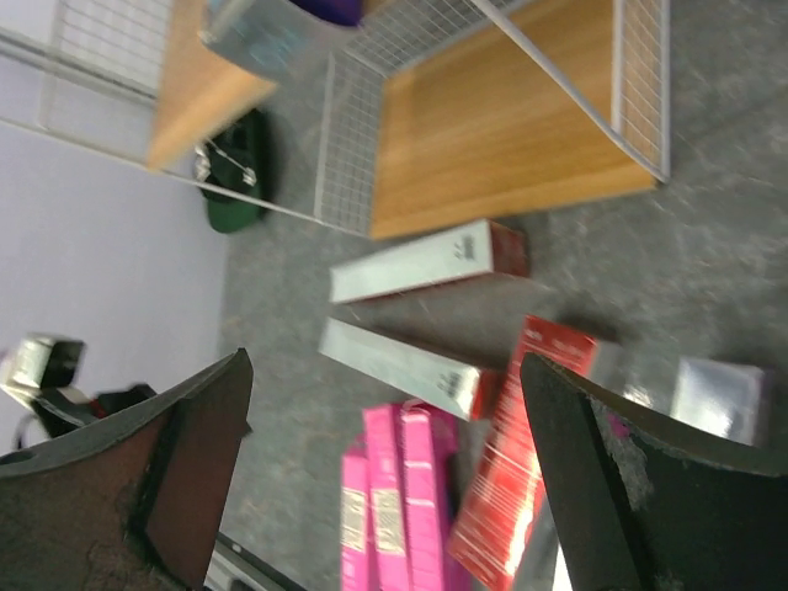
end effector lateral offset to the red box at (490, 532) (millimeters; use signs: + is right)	73
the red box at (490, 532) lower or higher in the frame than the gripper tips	lower
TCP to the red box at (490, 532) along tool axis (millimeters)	12
